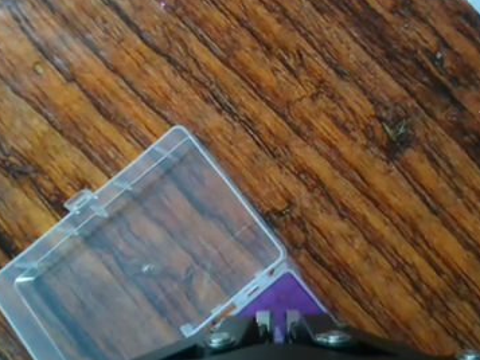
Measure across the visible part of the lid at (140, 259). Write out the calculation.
Actual size: about 13.5 cm
Edges: (23, 341), (239, 192)
Size in pixels = sqrt((239 - 23)^2 + (341 - 192)^2) = 262 px
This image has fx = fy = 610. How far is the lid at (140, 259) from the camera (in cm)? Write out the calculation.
Distance = focal length * actual size / size in pixels = 610 * 13.5 / 262 = 31.4 cm
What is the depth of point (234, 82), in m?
0.326
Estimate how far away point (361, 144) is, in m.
0.326
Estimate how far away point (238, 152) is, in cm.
32.6
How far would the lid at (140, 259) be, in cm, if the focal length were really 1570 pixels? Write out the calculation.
Distance = focal length * actual size / size in pixels = 1570 * 13.5 / 262 = 80.9 cm
